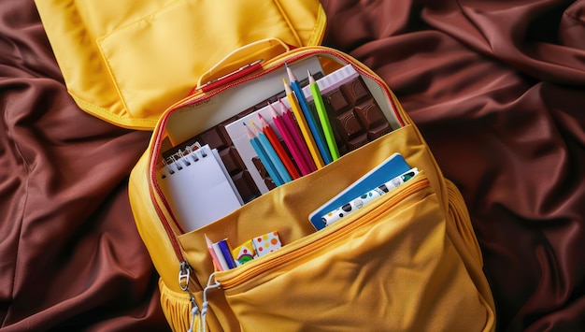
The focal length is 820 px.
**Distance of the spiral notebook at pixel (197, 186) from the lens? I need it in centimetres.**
That's 86 cm.

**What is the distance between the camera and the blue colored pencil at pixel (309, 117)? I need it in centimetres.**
Looks like 84 cm.

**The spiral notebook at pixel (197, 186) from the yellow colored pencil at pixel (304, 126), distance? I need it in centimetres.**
Close to 13 cm.

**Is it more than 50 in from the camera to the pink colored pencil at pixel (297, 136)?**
no

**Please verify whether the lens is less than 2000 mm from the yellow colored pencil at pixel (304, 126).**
yes

